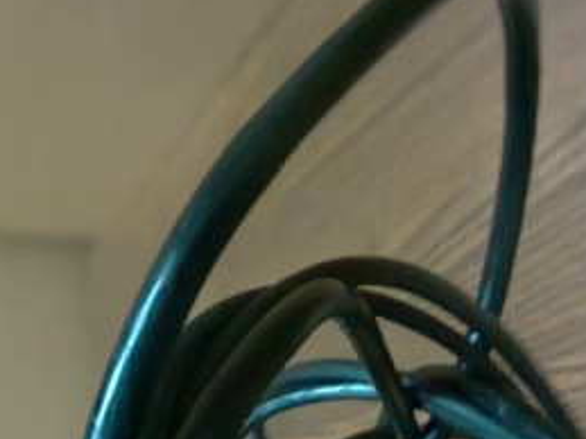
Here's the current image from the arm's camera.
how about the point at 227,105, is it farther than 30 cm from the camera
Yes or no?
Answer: Yes.
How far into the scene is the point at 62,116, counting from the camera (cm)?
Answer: ~79 cm.
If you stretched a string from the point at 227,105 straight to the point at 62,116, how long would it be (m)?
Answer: ~0.18 m.
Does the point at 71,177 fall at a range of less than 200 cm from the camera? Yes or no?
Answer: Yes.
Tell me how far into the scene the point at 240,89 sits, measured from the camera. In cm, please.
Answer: ~75 cm.
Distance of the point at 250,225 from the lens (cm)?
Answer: ~72 cm.
